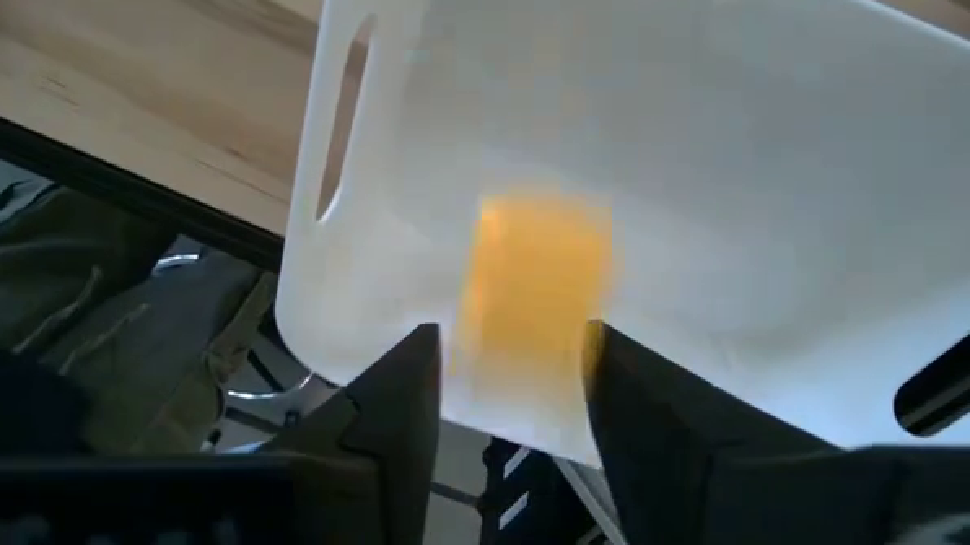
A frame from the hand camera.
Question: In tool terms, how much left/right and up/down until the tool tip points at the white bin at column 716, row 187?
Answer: 8.0 cm to the right, then 1.1 cm up.

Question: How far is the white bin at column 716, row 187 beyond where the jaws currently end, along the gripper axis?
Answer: 9.1 cm.

